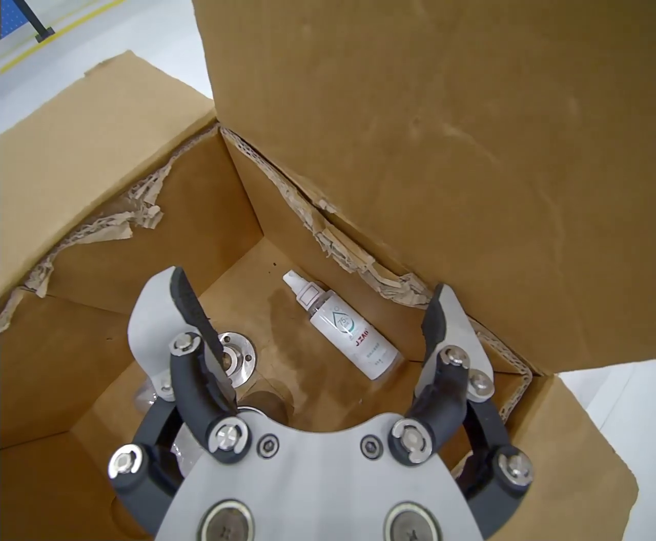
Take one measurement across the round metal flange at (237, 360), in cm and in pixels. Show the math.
Actual span ≈ 5.5 cm
Edges: (236, 333), (239, 386)
Span in the image = √((239 - 236)² + (386 - 333)²) = 53 px
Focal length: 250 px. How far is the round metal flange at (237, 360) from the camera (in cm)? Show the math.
Depth = focal length · actual span / span in the image = 250 · 5.5 / 53 = 25.9 cm
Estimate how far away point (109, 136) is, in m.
0.15
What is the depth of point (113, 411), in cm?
24.6
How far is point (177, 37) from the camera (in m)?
1.36
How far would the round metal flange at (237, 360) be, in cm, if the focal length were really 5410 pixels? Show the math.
Depth = focal length · actual span / span in the image = 5410 · 5.5 / 53 = 561.4 cm
